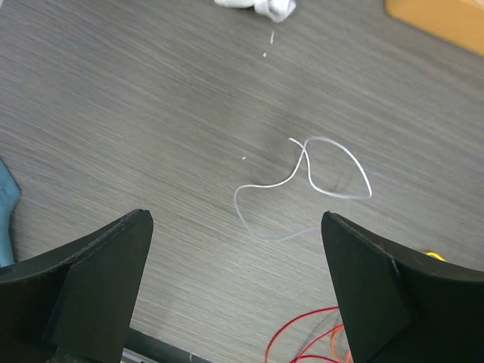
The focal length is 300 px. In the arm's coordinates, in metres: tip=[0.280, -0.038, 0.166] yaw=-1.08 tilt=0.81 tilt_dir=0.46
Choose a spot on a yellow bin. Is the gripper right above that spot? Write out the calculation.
Yellow bin: pixel (456, 20)
Where the gripper would land: (232, 190)
Offset right in the picture ≈ 0.192 m
Offset up in the picture ≈ 0.150 m
Picture right, in the arm's axes = (cos(yaw), sin(yaw)) = (cos(-1.08), sin(-1.08)) = (0.471, -0.882)
Picture up, in the arm's axes = (-sin(yaw), cos(yaw)) = (0.882, 0.471)
Move = offset right × picture right + offset up × picture up = 0.192 × (0.471, -0.882) + 0.150 × (0.882, 0.471) = (0.223, -0.099) m
Goal = tip + move = (0.280, -0.038) + (0.223, -0.099) = (0.503, -0.137) m
Distance to move = √(0.223² + (-0.099)²) = 0.244 m
Lined up (within 0.02 m)? 0.244 ≥ 0.02, so no
